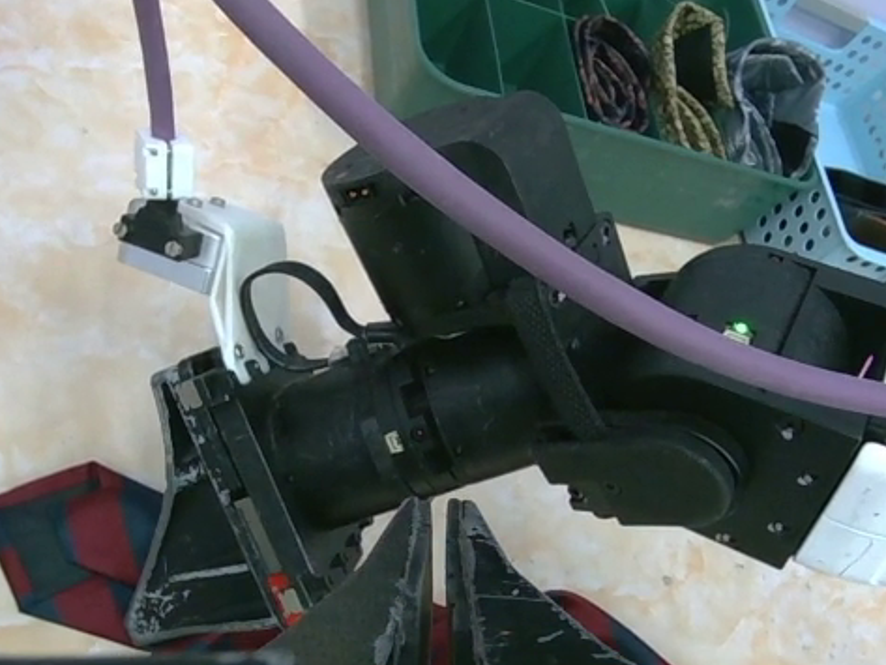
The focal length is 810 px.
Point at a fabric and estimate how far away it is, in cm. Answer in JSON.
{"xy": [774, 70], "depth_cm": 56.5}
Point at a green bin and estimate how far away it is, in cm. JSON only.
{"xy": [472, 23], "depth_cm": 51.8}
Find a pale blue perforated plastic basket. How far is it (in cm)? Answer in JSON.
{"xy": [885, 133], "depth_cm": 73.5}
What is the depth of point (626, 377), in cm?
21.6
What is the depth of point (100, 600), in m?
0.336
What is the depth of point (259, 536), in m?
0.278
